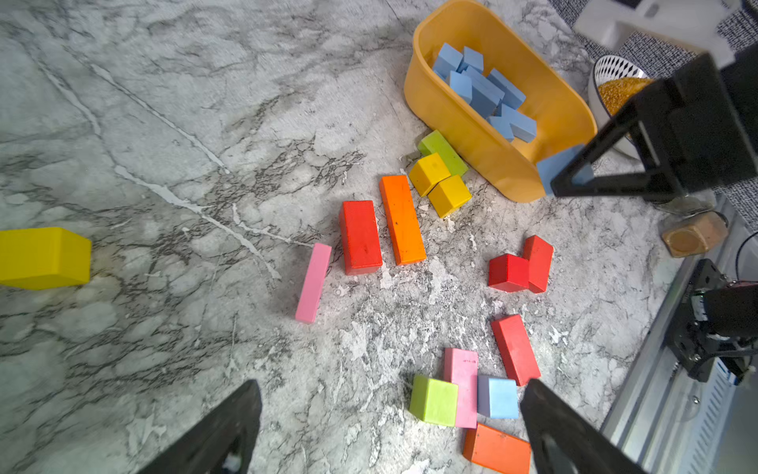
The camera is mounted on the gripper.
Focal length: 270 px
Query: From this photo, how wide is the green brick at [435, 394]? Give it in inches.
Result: Approx. 1.4 in
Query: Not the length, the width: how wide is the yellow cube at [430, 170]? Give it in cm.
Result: Approx. 3.8 cm
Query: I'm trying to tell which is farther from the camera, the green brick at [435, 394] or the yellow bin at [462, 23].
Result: The yellow bin
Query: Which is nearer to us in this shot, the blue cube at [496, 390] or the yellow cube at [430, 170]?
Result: The blue cube
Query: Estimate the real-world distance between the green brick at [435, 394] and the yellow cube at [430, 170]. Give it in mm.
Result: Approx. 193 mm
